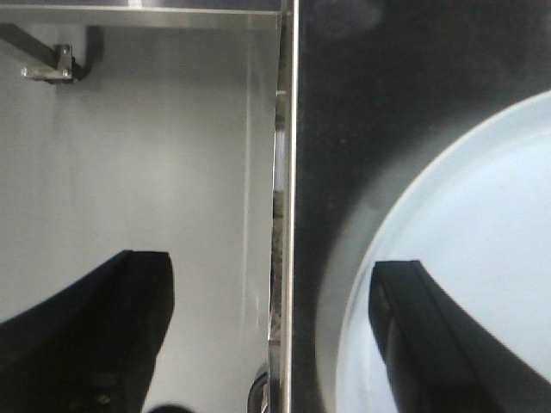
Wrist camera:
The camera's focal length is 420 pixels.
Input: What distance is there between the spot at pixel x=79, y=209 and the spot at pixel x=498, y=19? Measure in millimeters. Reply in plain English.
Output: It comes to 888 millimetres.
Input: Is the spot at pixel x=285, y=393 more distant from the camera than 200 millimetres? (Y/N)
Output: N
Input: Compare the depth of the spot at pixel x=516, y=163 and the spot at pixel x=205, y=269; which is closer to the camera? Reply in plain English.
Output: The spot at pixel x=516, y=163 is nearer the lens.
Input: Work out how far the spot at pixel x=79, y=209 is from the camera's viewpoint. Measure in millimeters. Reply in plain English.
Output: Its depth is about 890 millimetres.
